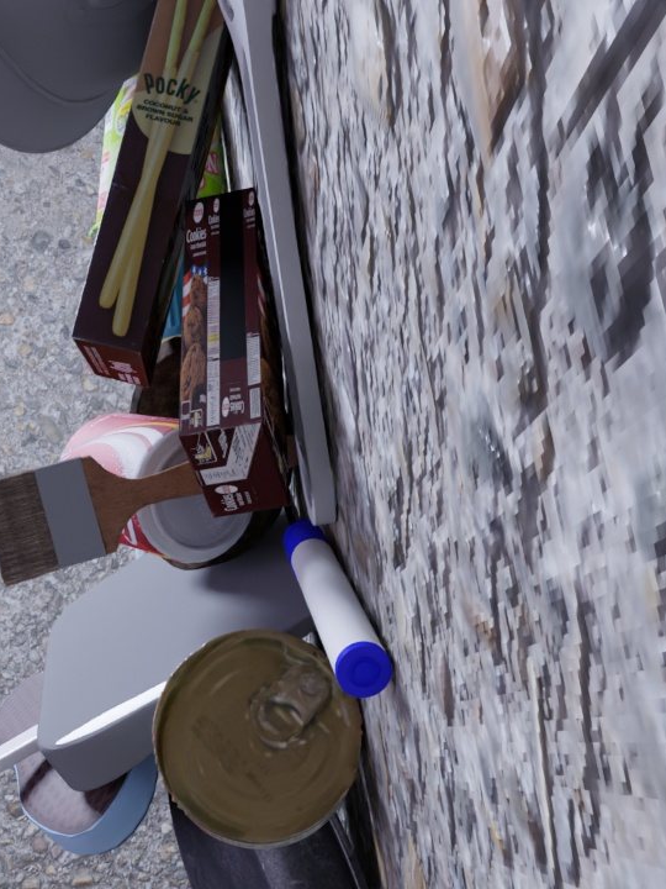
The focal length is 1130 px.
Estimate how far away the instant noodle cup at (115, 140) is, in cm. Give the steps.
Opposite edges: (134, 77), (91, 241)
Physical size across the view ≈ 11.2 cm
Size in pixels = √((134 - 91)² + (241 - 77)²) = 170 px
Depth = focal length × physical size / size in pixels = 1130 × 11.2 / 170 = 74.4 cm
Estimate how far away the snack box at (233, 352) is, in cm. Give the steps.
Opposite edges: (211, 196), (238, 514)
Physical size across the view ≈ 13.5 cm
Size in pixels = √((238 - 211)² + (514 - 196)²) = 319 px
Depth = focal length × physical size / size in pixels = 1130 × 13.5 / 319 = 47.8 cm
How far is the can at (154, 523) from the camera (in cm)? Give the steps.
Opposite edges: (96, 417), (211, 561)
Physical size across the view ≈ 8.9 cm
Size in pixels = √((211 - 96)² + (561 - 417)²) = 184 px
Depth = focal length × physical size / size in pixels = 1130 × 8.9 / 184 = 54.7 cm
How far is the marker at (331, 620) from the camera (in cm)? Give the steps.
Opposite edges: (289, 525), (378, 695)
Physical size across the view ≈ 7.4 cm
Size in pixels = √((378 - 289)² + (695 - 525)²) = 192 px
Depth = focal length × physical size / size in pixels = 1130 × 7.4 / 192 = 43.6 cm
